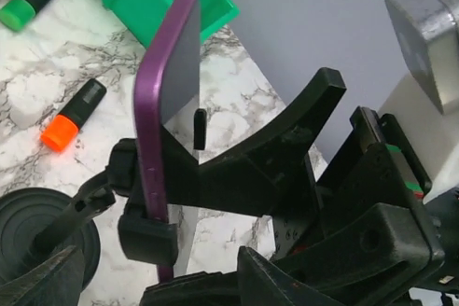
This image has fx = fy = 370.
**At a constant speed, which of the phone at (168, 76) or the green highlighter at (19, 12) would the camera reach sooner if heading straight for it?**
the phone

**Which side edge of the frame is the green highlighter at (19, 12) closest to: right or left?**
left

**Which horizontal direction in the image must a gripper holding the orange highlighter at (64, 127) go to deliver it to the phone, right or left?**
right

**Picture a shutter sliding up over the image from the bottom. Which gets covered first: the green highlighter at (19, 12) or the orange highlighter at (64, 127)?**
the orange highlighter

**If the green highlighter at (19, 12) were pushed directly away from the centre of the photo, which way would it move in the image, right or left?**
left

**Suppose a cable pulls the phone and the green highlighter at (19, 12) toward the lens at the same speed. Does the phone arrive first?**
yes

